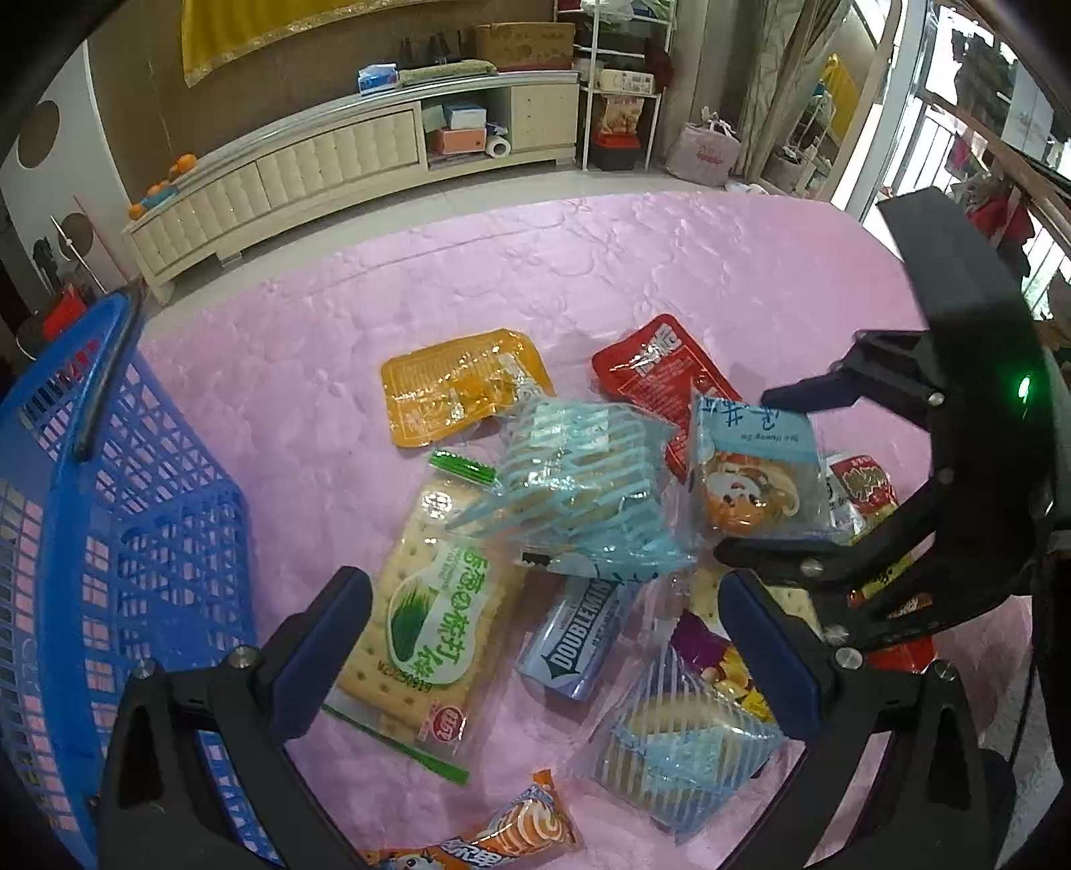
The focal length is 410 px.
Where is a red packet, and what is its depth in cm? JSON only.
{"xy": [656, 375], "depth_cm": 21.8}
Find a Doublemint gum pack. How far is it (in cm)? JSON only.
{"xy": [576, 643], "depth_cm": 13.9}
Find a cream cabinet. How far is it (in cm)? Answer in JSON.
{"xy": [302, 175], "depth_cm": 92.7}
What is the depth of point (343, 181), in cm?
102.3
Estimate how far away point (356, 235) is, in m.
1.055
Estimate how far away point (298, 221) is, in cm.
105.0
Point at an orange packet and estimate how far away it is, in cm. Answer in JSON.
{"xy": [462, 385], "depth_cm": 21.4}
